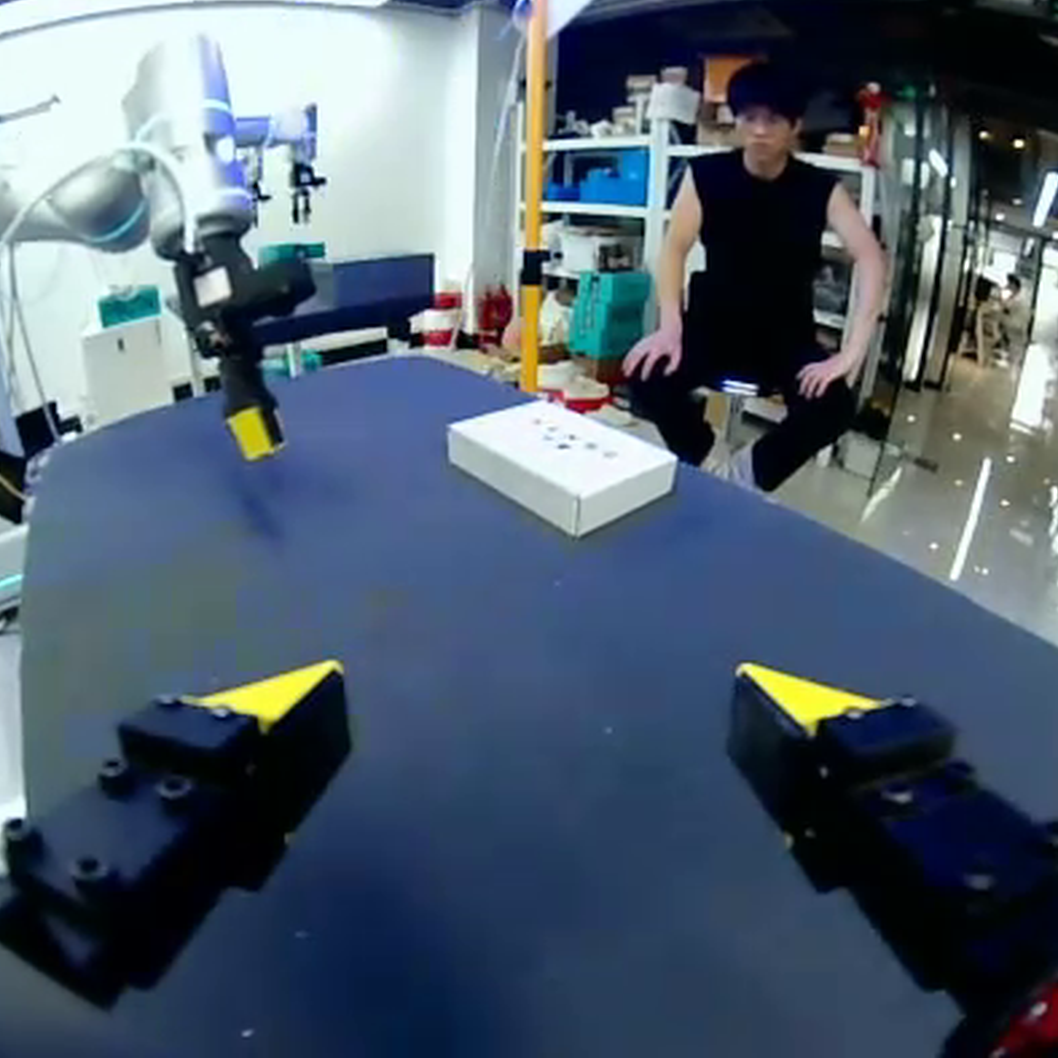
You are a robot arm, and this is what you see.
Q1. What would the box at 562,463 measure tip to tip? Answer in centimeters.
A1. 22.4 centimeters

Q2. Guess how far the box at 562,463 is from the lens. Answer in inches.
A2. 21.1 inches

